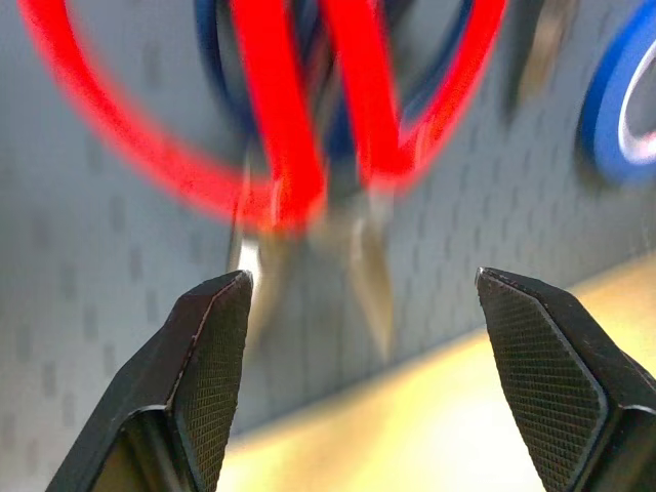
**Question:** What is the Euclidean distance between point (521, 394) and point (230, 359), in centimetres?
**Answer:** Roughly 6.1 centimetres.

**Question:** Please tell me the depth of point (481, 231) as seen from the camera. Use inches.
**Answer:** 9.9 inches.

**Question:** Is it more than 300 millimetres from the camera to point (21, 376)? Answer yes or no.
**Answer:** no

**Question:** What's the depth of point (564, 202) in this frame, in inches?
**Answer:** Depth: 10.8 inches.

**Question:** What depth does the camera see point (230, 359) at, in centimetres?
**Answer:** Looks like 8.4 centimetres.

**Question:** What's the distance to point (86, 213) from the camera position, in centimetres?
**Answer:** Close to 14.3 centimetres.

